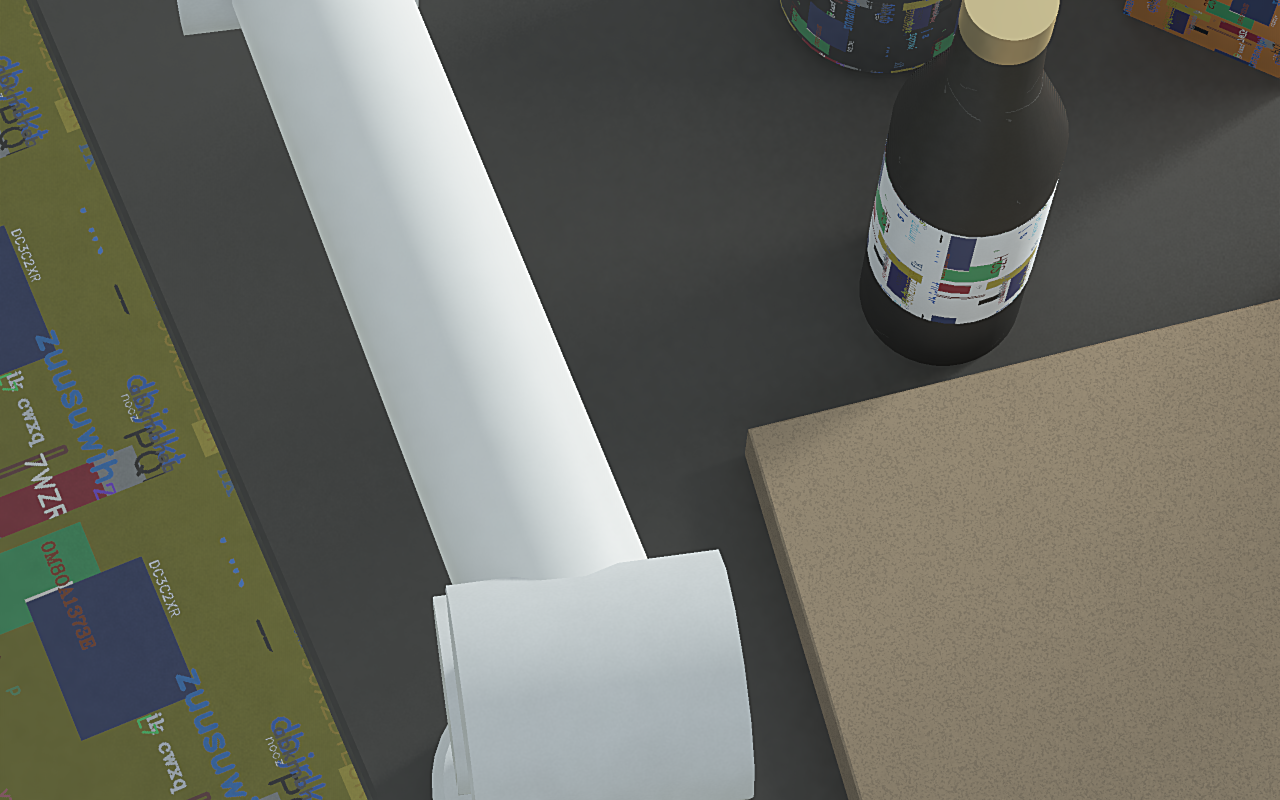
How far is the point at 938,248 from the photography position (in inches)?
50.50

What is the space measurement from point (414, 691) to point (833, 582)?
153mm

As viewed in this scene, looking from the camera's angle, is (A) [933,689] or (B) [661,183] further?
(B) [661,183]

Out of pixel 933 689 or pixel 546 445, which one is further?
pixel 933 689

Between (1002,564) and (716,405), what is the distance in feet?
0.41

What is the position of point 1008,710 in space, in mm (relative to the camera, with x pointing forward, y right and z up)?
(1300, 128, -108)

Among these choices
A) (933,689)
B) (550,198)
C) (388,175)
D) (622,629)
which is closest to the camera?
(622,629)

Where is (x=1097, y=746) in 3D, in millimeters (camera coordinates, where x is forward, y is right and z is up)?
(1296, 158, -120)

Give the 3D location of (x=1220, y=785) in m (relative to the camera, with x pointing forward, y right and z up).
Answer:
(1.291, 0.200, -0.133)

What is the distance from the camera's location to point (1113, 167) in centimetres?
140.7

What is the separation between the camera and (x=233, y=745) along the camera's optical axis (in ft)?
6.78

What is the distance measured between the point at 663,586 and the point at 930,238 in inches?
15.28

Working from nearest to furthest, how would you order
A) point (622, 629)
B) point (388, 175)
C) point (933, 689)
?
1. point (622, 629)
2. point (388, 175)
3. point (933, 689)

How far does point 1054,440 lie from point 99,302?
0.95m

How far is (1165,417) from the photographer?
1.34 m

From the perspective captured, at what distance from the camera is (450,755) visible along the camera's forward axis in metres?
1.28

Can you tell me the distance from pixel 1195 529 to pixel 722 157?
22.9cm

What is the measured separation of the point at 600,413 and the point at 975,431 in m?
0.14

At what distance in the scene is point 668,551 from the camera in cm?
134.6

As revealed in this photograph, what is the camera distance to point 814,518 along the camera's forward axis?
4.345ft

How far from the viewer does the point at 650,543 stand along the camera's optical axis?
1.35 m

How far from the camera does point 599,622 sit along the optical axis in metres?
0.91
